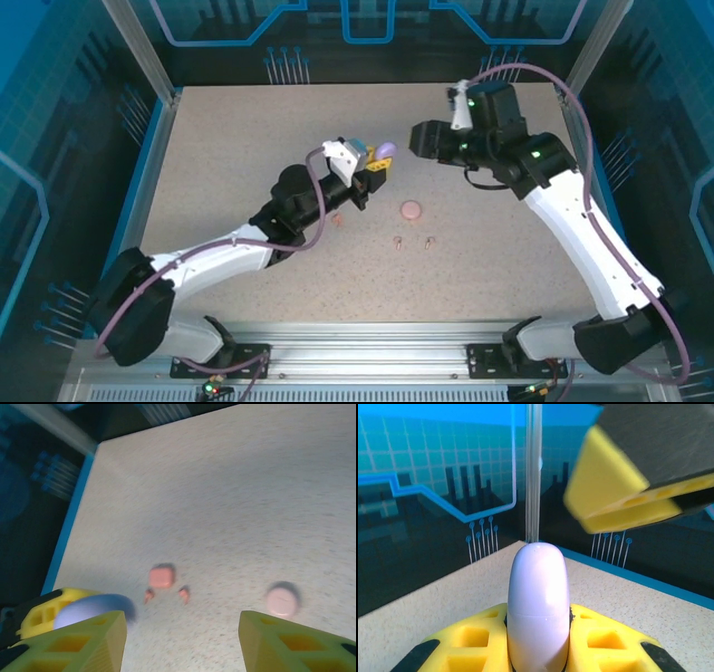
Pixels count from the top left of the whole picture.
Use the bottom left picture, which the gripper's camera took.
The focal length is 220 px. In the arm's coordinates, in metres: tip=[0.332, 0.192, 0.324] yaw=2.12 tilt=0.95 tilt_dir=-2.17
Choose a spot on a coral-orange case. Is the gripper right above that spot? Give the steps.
Coral-orange case: at (162, 575)
Going straight down, the gripper lands at: (278, 623)
Error right in the picture ≈ -0.211 m
Error up in the picture ≈ 0.100 m
Picture right, in the arm's axes = (cos(yaw), sin(yaw)) = (cos(2.12), sin(2.12)) = (-0.522, 0.853)
Picture up, in the arm's axes = (-sin(yaw), cos(yaw)) = (-0.853, -0.522)
Move = error right × picture right + error up × picture up = -0.211 × (-0.522, 0.853) + 0.100 × (-0.853, -0.522) = (0.025, -0.232) m
Target = tip + move = (0.332, 0.192) + (0.025, -0.232) = (0.357, -0.040) m
Distance to move = √(0.025² + (-0.232)²) = 0.233 m
Lined up (within 0.02 m)? 0.233 ≥ 0.02, so no
